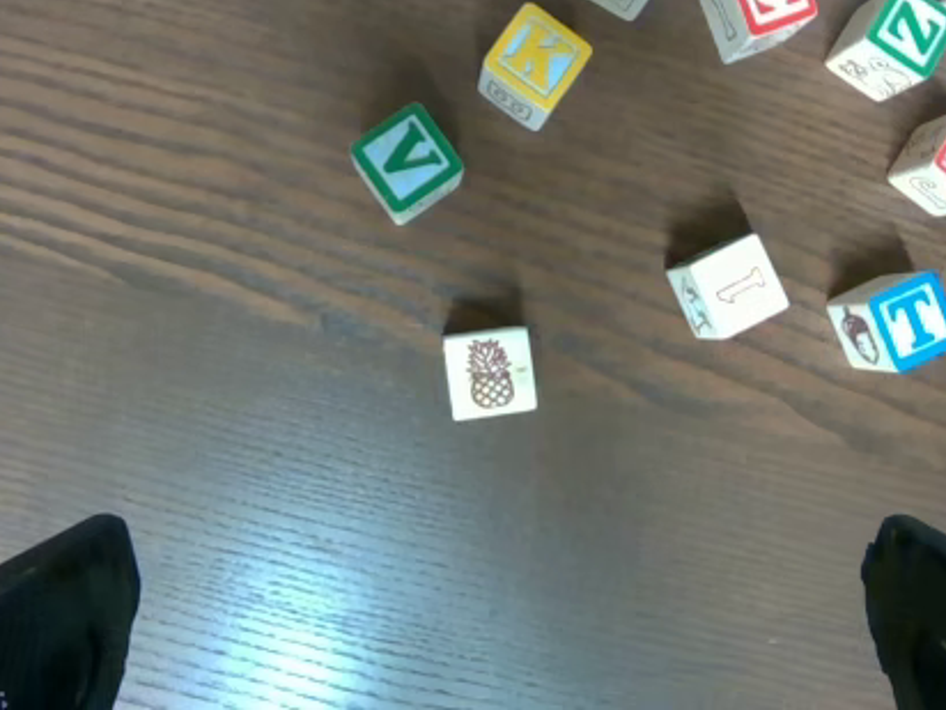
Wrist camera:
Which would be the incorrect pick if the instruction was 'take the one on the left in this view', the white picture cube at 726,283 or the yellow block at 538,58?
the white picture cube
If the white picture cube at 726,283 is handed over to where the yellow block at 538,58 sits, which way does it travel in the image, right or left?
left
